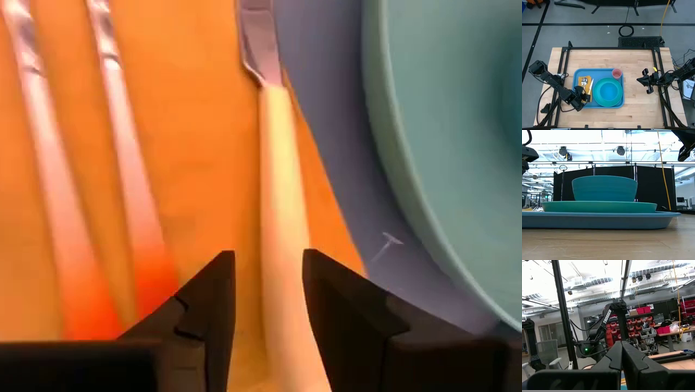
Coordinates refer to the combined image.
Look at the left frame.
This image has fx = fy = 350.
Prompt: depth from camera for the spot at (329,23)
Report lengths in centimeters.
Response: 14.6 cm

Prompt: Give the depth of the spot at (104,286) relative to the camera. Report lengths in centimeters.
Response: 10.2 cm

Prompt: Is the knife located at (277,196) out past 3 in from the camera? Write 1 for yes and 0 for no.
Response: 1

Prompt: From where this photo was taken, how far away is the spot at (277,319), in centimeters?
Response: 11.6 cm

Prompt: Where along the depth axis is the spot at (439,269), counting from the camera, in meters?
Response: 0.170 m

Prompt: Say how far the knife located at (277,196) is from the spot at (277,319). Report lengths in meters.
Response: 0.041 m

